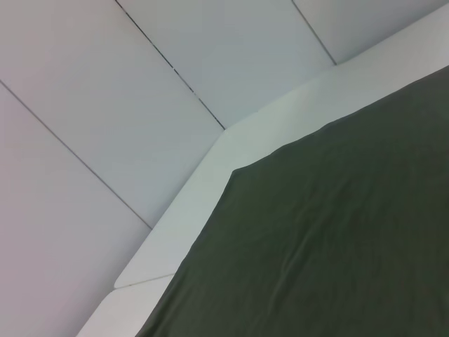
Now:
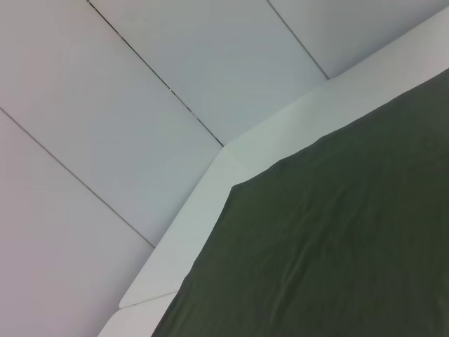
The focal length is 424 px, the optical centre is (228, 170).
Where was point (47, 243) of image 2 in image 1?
[43, 220]
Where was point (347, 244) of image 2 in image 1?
[351, 234]
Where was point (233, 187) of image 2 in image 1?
[234, 171]
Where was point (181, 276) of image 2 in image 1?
[178, 259]
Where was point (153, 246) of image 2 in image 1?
[150, 228]
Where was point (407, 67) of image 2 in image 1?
[419, 55]
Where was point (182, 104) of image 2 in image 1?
[184, 85]
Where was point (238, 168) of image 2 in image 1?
[239, 152]
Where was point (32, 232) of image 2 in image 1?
[29, 208]
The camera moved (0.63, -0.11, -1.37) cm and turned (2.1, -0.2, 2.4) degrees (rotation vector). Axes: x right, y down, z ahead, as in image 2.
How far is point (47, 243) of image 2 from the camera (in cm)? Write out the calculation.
Match in image 1: (43, 220)
Lens distortion: small
Without the rotation = (43, 220) rotated by (-2.1, 0.2, -2.4) degrees = (46, 243)
Disparity in x = 46 − 47 = -1 px, too small to triangulate
Estimated depth ≈ 89.5 cm
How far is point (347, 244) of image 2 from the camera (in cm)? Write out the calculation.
Match in image 1: (351, 234)
Lens distortion: small
Without the rotation = (351, 234) rotated by (-2.1, 0.2, -2.4) degrees = (356, 245)
Disparity in x = 356 − 347 = 9 px, too small to triangulate
Estimated depth ≈ 48.1 cm
